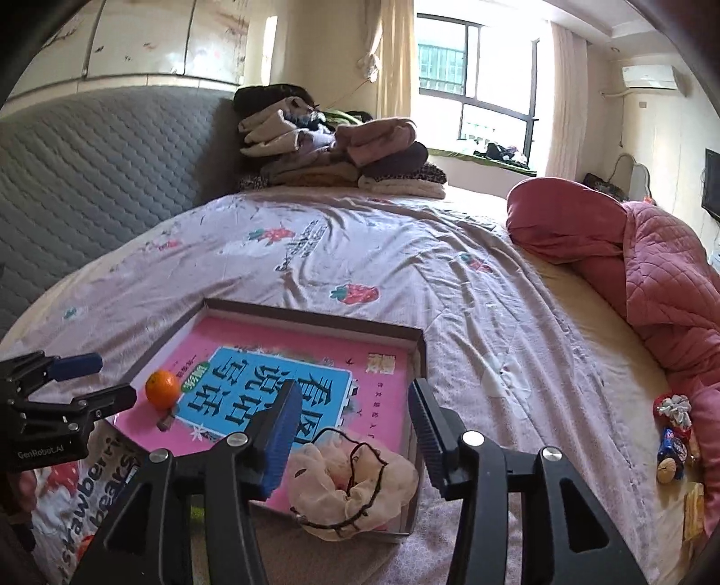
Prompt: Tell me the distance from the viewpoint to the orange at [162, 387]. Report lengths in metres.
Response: 0.212 m

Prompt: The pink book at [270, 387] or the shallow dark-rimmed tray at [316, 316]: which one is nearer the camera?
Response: the pink book

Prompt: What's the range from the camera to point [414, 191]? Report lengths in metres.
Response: 1.059 m

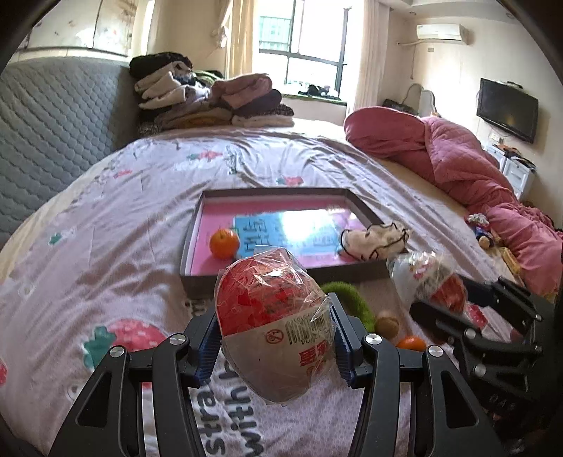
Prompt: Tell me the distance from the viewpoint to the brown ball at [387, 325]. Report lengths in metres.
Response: 0.187 m

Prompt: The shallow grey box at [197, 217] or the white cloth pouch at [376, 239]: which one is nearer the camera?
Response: the white cloth pouch

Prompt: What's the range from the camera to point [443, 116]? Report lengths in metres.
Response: 1.791 m

